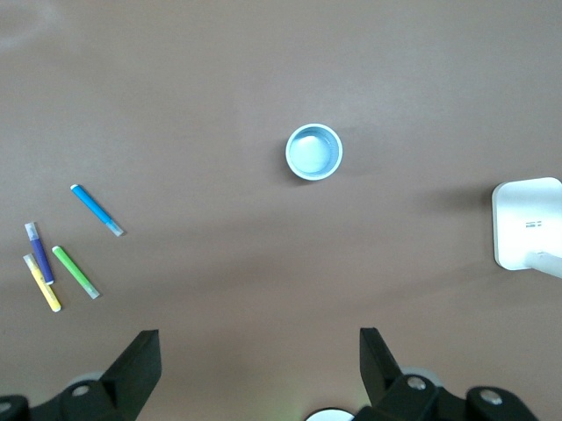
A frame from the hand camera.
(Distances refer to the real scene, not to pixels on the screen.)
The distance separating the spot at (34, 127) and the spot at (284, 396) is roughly 74.6 cm.
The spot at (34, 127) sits 65.8 cm from the camera.
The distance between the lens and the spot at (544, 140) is 61.3 cm.
